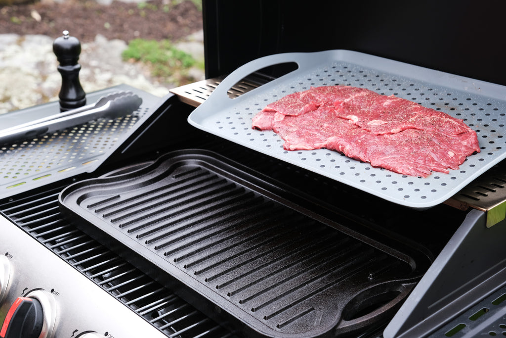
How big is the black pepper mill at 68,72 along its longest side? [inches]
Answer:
It comes to about 6 in.
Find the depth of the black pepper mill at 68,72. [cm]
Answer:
Around 150 cm.
